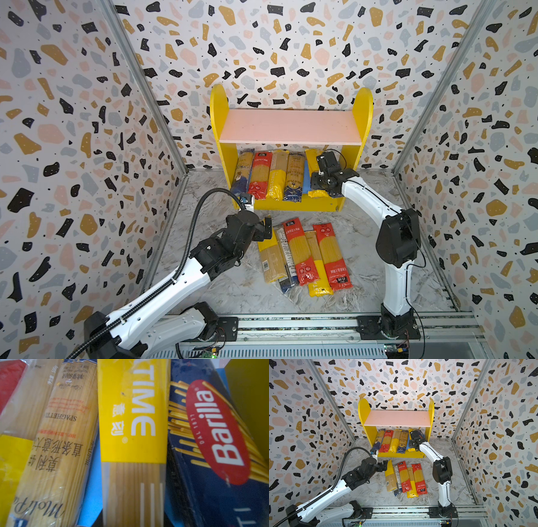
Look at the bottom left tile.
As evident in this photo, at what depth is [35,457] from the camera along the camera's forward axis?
102 mm

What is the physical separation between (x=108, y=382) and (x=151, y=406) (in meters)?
0.036

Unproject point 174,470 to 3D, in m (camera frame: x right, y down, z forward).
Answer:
(0.037, 0.023, 0.083)

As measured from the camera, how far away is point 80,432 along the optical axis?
0.110 meters

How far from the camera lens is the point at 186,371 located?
0.297 ft

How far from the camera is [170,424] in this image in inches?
3.29

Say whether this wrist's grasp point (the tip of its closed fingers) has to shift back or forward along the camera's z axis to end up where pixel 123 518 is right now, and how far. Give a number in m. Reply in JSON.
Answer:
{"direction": "back", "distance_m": 0.043}

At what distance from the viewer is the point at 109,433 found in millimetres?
61

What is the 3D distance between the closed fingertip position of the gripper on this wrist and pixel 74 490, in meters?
0.061

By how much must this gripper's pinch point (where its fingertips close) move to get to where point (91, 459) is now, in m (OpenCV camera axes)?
(-0.052, -0.029, 0.028)

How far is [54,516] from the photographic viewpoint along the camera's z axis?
0.293 ft

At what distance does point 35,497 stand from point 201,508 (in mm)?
146

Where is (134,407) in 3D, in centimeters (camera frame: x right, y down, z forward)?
(0.1, -2.1, 6.2)

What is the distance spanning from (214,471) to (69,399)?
0.528 ft

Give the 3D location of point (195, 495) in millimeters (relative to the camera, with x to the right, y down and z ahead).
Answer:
(46, 37, 69)

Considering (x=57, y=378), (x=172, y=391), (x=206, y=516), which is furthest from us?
(x=57, y=378)

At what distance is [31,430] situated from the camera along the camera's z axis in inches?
4.81

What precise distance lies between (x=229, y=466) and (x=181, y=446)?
32 mm

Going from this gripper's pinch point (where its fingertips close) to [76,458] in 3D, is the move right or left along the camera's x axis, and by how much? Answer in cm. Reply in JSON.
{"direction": "left", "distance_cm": 6.1}

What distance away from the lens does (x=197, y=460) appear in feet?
0.237

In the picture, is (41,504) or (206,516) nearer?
(206,516)

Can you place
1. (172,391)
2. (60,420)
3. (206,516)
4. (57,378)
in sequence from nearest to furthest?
1. (206,516)
2. (172,391)
3. (60,420)
4. (57,378)

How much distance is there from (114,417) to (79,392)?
0.300 feet

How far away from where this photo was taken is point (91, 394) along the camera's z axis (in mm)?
123

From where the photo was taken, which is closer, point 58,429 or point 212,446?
point 212,446

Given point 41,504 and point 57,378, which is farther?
point 57,378

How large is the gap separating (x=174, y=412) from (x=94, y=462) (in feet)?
0.348
